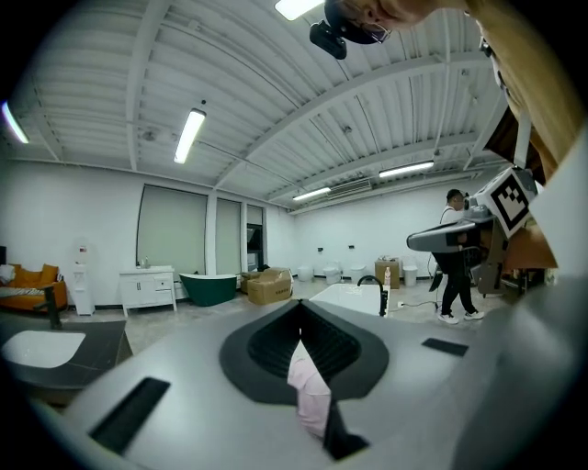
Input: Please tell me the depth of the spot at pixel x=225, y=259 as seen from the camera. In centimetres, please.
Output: 345.3 centimetres
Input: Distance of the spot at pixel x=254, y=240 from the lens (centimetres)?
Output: 438.1 centimetres
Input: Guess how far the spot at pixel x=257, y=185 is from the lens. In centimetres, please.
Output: 366.0 centimetres
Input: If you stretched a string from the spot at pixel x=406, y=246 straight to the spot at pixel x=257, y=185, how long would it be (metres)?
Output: 4.478 metres
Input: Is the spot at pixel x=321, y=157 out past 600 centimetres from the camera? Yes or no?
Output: no
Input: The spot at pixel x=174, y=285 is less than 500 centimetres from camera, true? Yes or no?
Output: yes
